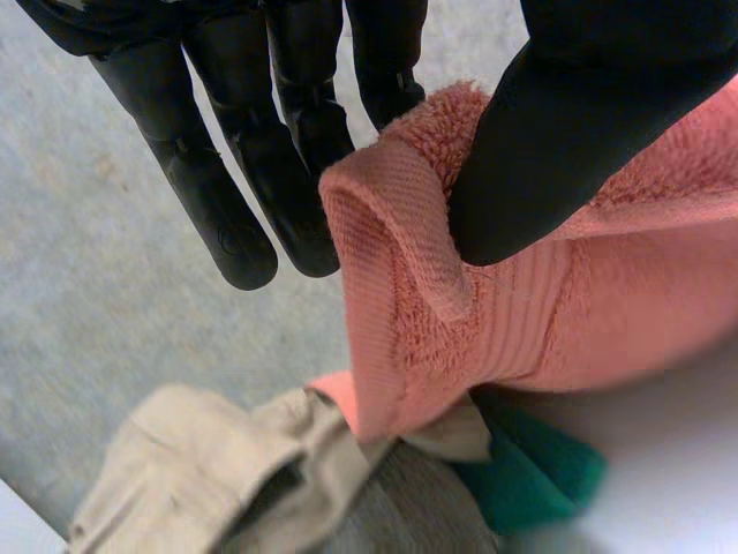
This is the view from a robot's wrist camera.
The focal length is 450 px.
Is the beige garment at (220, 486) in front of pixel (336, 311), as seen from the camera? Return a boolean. true
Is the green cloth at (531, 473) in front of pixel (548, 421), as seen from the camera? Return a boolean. true
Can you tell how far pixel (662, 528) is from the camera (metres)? 0.201 m
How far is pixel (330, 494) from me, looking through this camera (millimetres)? 204 mm
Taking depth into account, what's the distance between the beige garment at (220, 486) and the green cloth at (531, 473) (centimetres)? 15.5 cm
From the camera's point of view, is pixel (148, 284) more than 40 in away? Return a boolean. false
